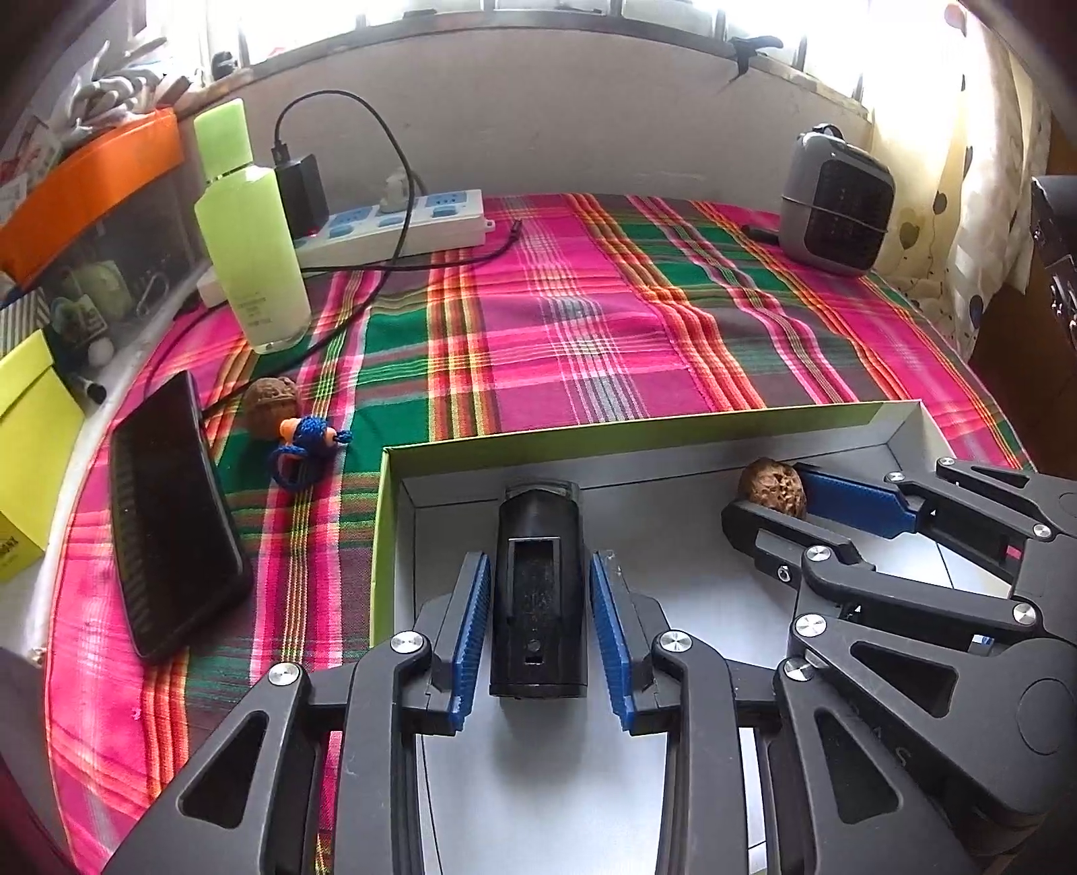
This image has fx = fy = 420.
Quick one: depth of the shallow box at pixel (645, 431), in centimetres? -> 13 centimetres, roughly.
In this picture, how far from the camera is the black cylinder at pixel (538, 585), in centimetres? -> Its depth is about 11 centimetres.
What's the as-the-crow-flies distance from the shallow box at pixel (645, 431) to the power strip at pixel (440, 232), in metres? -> 0.23 metres
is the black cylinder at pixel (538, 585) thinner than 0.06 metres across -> yes
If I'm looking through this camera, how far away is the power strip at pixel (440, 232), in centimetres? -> The camera is 26 centimetres from the power strip at pixel (440, 232).
